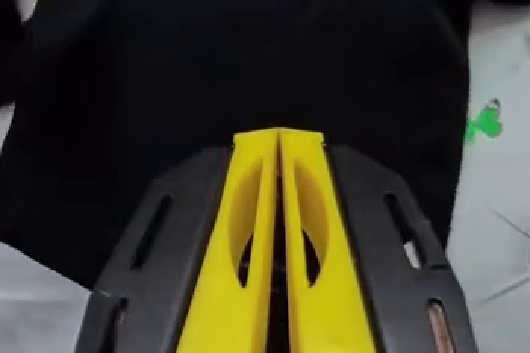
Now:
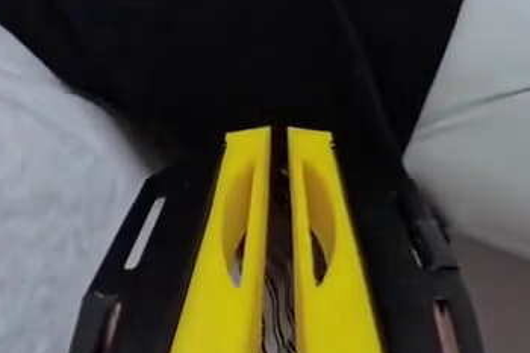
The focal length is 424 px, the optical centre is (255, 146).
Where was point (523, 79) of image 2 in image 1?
[502, 284]
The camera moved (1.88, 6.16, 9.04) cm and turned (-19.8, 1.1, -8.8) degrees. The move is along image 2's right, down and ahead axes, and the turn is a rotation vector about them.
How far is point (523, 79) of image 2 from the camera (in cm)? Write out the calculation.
Same point in image 1: (502, 284)
Lens distortion: too large to triangulate
Depth by eye ≈ 19.5 cm
